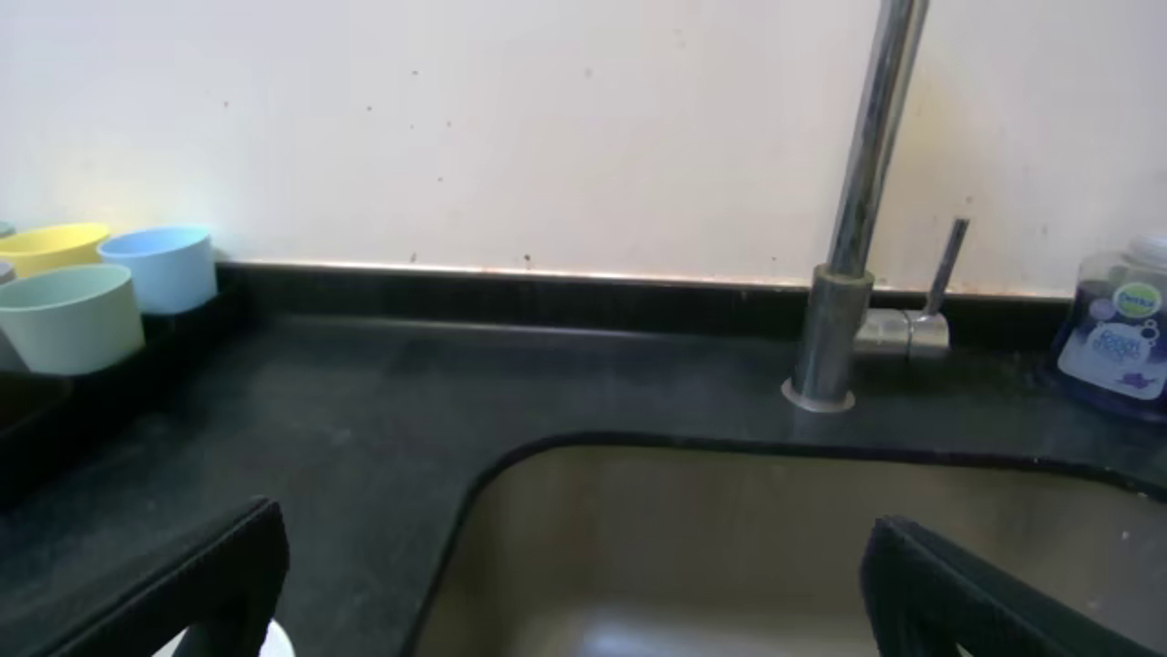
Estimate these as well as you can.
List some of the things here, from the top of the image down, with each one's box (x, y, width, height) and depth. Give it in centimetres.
- metal faucet: [782, 0, 186, 412], 38.6 cm
- yellow cup: [0, 223, 109, 54], 44.9 cm
- light blue cup: [98, 226, 119, 88], 44.8 cm
- purple soap bottle: [1050, 234, 117, 188], 41.2 cm
- light green cup: [0, 265, 144, 109], 36.5 cm
- black tray: [0, 272, 252, 235], 33.9 cm
- kitchen sink: [414, 447, 753, 210], 40.1 cm

